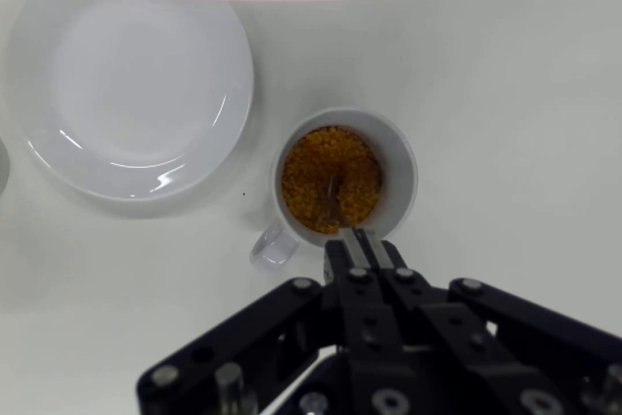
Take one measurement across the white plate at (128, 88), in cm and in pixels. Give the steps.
Real span ≈ 18.7 cm
Edges: (7, 100), (251, 100)
Span in pixels = 251 - 7 = 244 px
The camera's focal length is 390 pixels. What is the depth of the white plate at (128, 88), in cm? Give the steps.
Depth = focal length × real span / span in pixels = 390 × 18.7 / 244 = 29.9 cm
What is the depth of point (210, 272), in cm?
33.3
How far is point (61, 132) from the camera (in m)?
0.314
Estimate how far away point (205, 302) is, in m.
0.335
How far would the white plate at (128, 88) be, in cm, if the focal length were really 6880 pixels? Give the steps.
Depth = focal length × real span / span in pixels = 6880 × 18.7 / 244 = 527.3 cm
